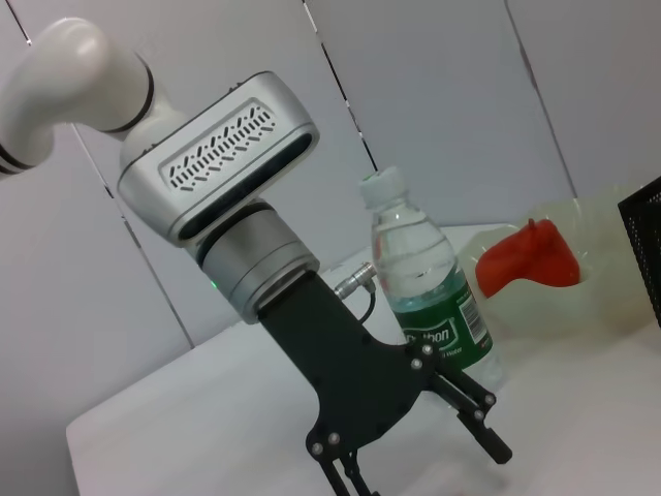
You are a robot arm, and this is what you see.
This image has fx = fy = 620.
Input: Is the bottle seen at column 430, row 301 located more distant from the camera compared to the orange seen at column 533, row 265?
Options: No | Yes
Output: No
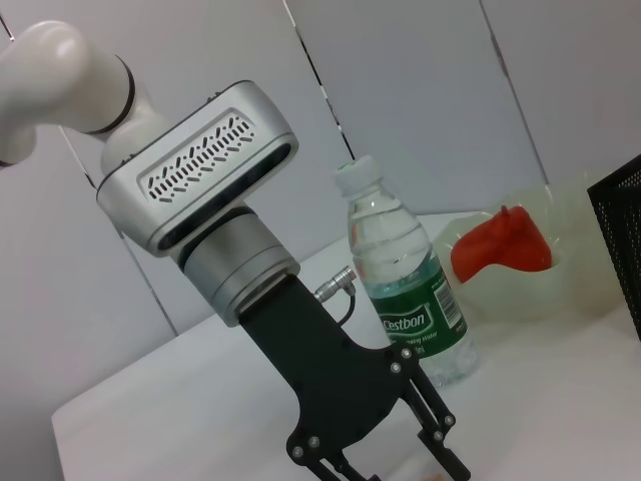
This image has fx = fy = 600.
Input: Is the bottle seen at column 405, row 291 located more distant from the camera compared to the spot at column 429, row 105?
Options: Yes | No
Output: No
